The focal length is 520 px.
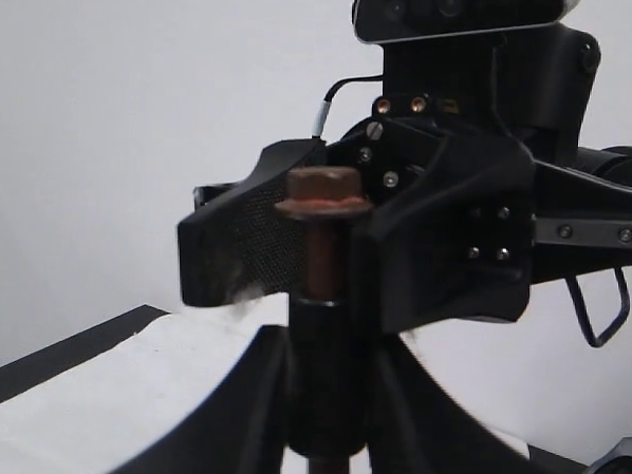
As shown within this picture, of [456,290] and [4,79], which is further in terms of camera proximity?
[4,79]

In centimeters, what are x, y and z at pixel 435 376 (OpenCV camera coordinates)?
(16.9, 19.7, 74.8)

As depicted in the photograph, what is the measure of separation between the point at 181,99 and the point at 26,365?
0.422 meters

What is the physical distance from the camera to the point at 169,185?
2.601 feet

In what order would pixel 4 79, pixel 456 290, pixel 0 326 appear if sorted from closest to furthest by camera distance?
pixel 456 290, pixel 4 79, pixel 0 326

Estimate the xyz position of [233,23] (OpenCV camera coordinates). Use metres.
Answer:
(-0.107, -0.277, 0.669)

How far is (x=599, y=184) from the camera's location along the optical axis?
155 mm

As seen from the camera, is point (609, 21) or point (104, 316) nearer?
point (609, 21)

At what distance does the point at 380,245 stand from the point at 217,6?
652 millimetres

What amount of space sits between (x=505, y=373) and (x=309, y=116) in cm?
43.2

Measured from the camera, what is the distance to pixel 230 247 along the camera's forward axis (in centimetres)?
14.3

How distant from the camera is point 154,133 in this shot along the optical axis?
76.9 cm

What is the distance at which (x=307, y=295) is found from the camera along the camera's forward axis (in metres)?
0.107

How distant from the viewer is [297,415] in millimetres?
108

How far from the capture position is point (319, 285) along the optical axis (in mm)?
105

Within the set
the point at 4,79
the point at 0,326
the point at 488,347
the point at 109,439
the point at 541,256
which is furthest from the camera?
the point at 0,326

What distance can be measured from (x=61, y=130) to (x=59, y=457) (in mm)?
493

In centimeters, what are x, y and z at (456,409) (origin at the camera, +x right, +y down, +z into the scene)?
(2.2, 2.7, 8.3)

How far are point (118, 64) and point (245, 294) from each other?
71.0cm

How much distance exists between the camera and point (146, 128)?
2.529ft

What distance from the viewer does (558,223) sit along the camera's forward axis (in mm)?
156

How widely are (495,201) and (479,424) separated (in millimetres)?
84

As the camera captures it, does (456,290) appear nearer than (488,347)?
Yes
